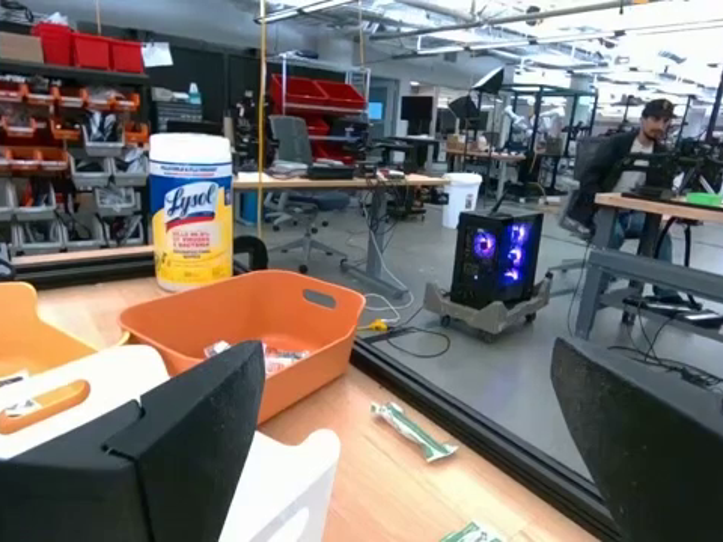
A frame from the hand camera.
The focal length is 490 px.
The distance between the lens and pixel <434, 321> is 274.3 centimetres.
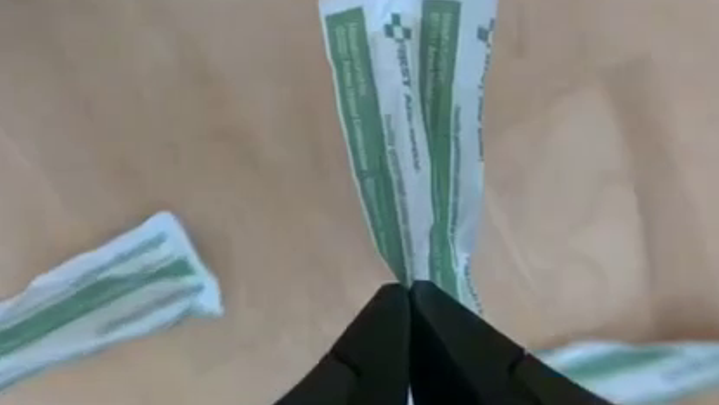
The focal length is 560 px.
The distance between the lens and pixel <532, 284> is 15.9 centimetres.
